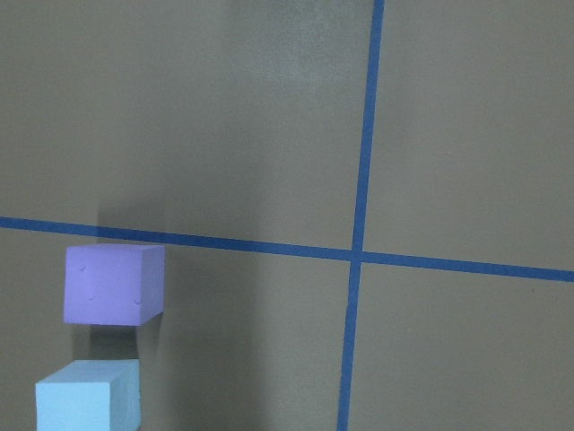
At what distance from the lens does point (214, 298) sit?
0.39m

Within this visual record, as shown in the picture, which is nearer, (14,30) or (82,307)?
(82,307)

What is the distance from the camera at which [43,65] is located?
394 mm

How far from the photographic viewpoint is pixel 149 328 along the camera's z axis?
1.268 ft

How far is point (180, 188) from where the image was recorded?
390 mm

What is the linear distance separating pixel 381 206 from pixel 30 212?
1.088 ft

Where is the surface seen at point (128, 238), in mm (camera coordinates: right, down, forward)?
(-149, 23, 389)

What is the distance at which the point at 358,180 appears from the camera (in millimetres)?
389

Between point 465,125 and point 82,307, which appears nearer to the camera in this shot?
point 82,307

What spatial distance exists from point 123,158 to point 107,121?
39 mm

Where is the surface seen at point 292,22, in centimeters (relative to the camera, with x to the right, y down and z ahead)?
(0.5, -18.2, 39.5)

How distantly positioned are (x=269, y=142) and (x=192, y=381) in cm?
23.4

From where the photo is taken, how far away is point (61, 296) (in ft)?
1.27

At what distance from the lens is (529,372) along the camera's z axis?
382mm

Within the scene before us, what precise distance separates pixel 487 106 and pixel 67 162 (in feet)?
1.31

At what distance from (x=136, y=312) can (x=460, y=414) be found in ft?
1.00

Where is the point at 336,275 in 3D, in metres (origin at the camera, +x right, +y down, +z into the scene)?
(0.046, 0.057, 0.387)

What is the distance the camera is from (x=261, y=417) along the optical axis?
1.256 feet

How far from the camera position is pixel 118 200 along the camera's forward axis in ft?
1.28

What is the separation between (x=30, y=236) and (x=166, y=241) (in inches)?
5.06
